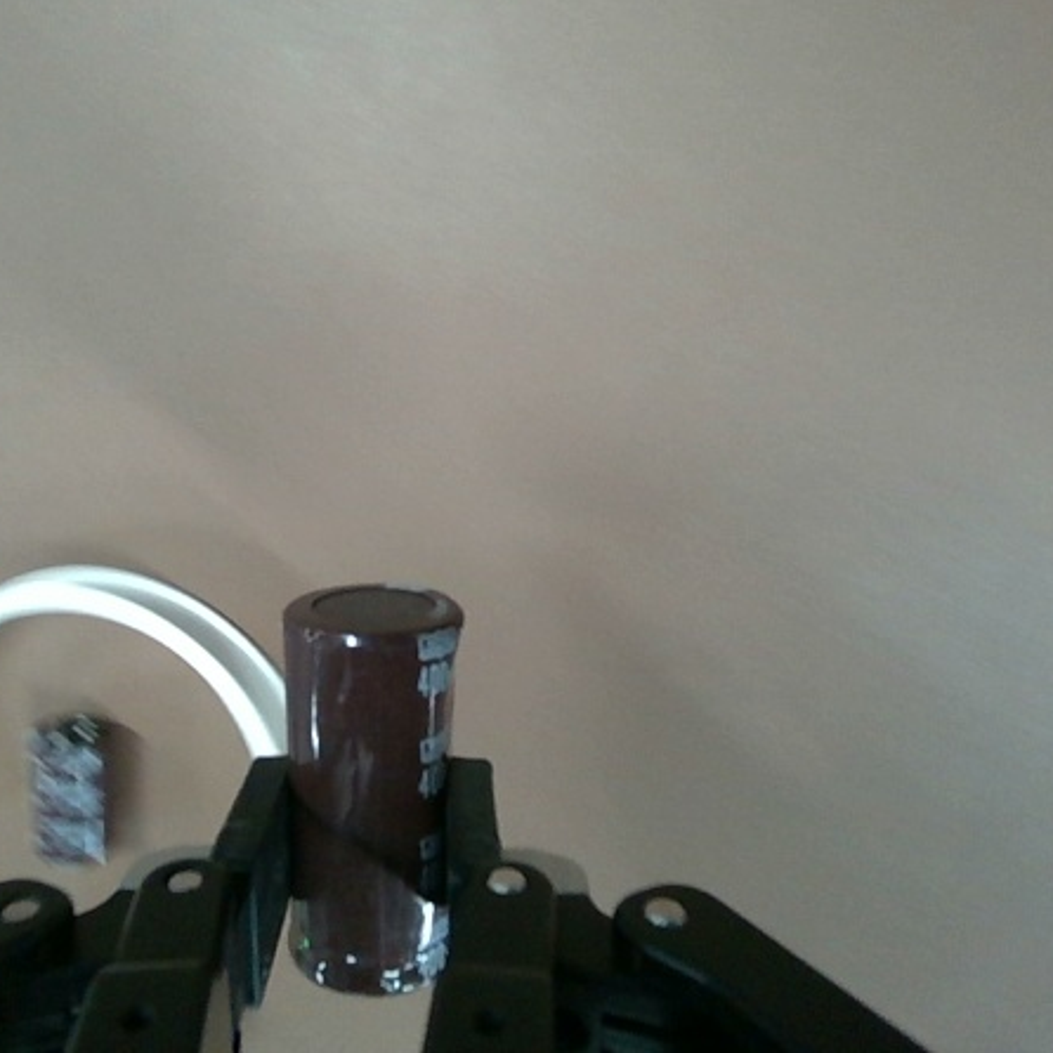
(1) I'm about to grab the dark cylindrical capacitor at (367,645). How wide is it?
Solution: About 1.0 in.
